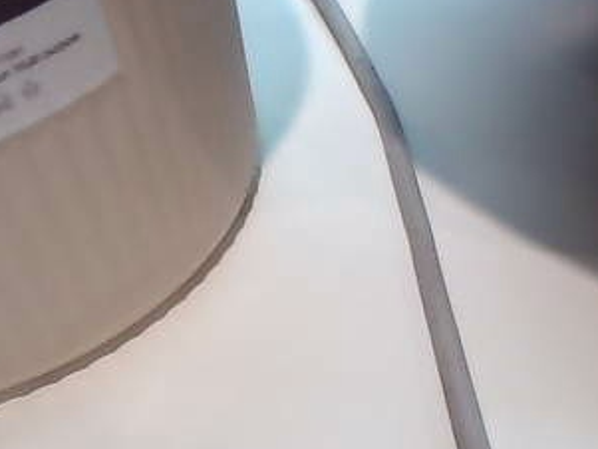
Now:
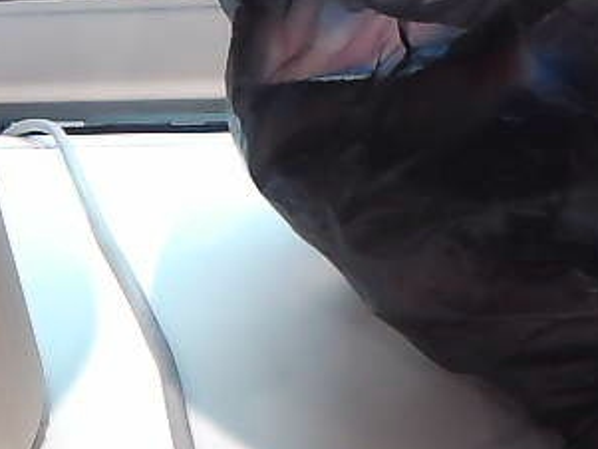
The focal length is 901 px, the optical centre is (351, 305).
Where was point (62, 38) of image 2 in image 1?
out of view
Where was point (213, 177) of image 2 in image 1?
out of view
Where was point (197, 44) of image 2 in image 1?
out of view
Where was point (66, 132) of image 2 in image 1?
out of view
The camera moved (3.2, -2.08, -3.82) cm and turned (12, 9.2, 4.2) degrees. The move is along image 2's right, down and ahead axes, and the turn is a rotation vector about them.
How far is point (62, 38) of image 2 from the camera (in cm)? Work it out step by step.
Same point in image 1: out of view, so can't triangulate
Depth ≈ 59.9 cm
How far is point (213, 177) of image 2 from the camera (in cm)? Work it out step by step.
Same point in image 1: out of view, so can't triangulate
Depth ≈ 48.9 cm
